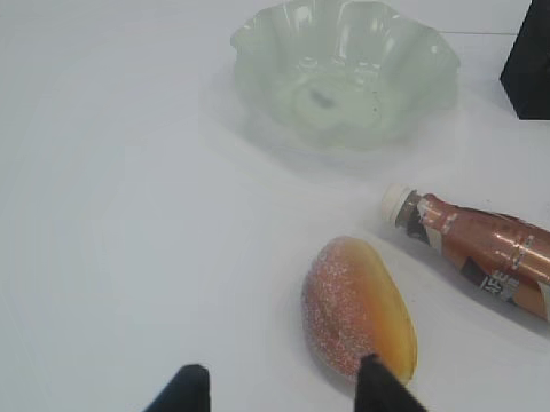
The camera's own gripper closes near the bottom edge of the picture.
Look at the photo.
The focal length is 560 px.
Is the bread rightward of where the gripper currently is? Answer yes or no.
Yes.
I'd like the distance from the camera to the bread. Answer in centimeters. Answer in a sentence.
The camera sees the bread at a depth of 34.5 cm.
